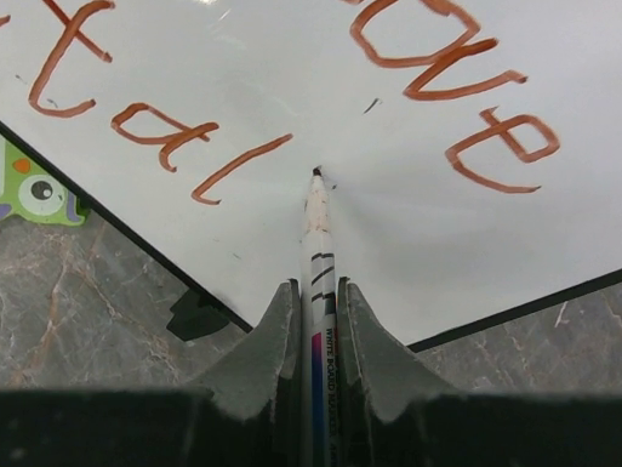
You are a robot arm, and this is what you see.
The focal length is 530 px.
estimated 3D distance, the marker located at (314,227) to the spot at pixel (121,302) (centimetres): 14.5
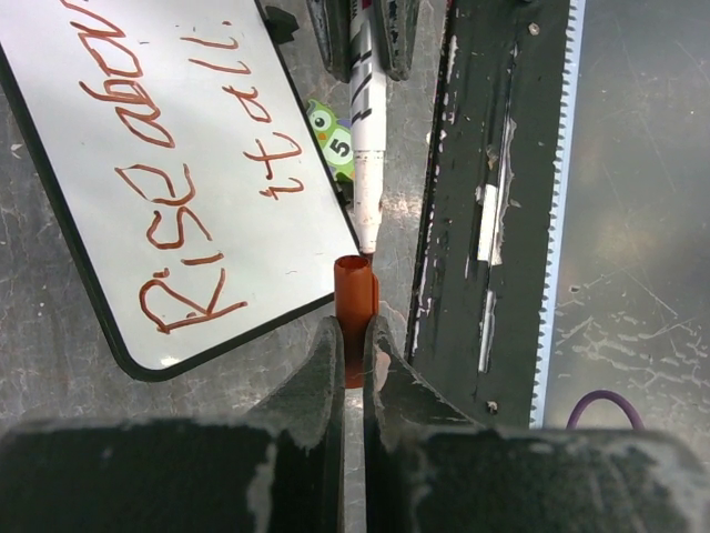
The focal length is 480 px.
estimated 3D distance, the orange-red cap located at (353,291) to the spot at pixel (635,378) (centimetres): 41.3
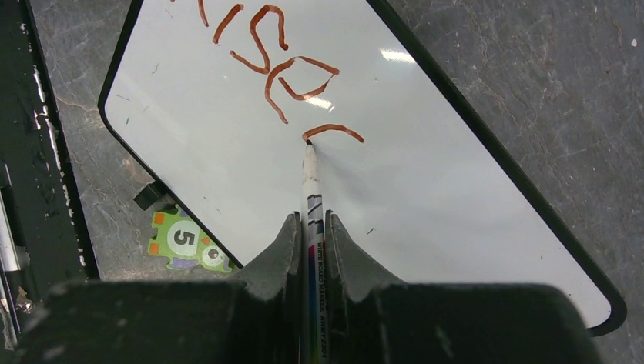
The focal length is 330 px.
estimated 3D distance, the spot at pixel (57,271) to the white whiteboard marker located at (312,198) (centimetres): 26.1
